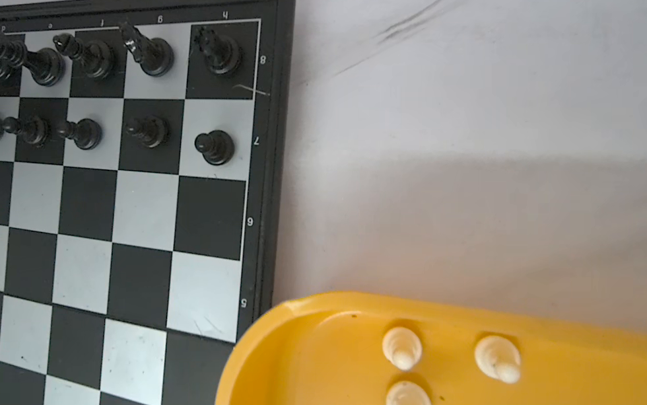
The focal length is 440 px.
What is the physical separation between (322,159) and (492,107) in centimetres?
7.4

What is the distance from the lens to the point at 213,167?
0.206 meters

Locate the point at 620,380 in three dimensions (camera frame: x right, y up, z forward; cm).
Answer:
(10.7, -6.3, 20.3)

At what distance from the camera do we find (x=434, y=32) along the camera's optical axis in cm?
21.5

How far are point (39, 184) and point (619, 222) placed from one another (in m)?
0.270

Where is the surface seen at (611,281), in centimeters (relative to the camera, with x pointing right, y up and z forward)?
(10.7, -2.8, 20.8)

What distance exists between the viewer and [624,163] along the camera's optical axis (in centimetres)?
20.7

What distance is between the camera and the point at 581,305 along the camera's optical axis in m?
0.209

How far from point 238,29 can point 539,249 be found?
0.158 m

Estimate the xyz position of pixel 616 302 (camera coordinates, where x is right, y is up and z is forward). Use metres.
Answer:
(0.109, -0.036, 0.207)

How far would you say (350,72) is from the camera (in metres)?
0.219

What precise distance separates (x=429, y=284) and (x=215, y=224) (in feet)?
0.325

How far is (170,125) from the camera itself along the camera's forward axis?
209mm

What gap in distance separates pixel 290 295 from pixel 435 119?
0.333 feet

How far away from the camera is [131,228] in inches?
8.33

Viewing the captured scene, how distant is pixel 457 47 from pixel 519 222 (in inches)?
2.96

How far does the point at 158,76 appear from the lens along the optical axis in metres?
0.210

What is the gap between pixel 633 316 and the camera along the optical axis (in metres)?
0.207
